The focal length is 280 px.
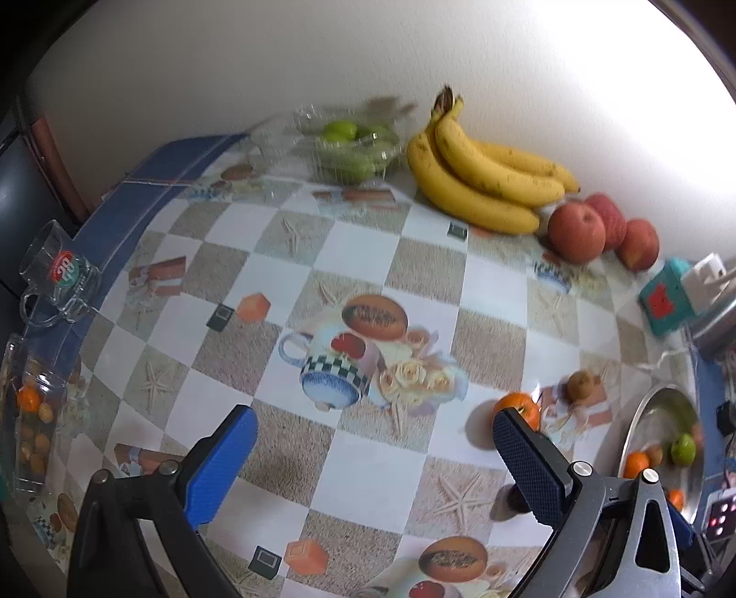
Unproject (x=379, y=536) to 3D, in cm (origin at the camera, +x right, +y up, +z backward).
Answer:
(0.7, -15.6, -13.9)

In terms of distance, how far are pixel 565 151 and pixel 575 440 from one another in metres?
0.361

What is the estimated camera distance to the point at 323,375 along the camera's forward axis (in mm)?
200

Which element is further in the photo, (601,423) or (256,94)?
(256,94)

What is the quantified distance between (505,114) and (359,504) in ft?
1.470

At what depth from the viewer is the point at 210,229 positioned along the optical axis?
271 mm

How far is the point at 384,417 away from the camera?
185 mm

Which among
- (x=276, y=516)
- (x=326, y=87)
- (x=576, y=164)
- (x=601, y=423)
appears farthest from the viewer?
(x=326, y=87)

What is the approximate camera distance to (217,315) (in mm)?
223

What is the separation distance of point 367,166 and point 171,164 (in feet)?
1.241

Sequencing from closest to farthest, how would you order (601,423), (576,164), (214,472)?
1. (214,472)
2. (601,423)
3. (576,164)

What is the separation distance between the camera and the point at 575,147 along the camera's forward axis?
0.274 metres

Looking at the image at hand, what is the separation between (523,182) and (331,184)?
0.216 meters

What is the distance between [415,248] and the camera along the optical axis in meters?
0.261

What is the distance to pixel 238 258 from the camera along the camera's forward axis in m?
0.253

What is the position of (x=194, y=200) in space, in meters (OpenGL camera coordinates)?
(-0.223, 0.133, -0.302)

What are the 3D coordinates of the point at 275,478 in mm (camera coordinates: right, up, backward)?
(-64, -121, -158)

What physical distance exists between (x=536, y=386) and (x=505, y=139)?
31.8cm

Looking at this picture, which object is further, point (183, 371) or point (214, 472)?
point (183, 371)

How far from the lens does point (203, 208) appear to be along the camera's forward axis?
11.41 inches

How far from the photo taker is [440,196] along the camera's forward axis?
0.912ft

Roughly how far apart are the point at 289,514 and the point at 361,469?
0.060 metres

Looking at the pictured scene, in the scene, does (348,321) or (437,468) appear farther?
(348,321)
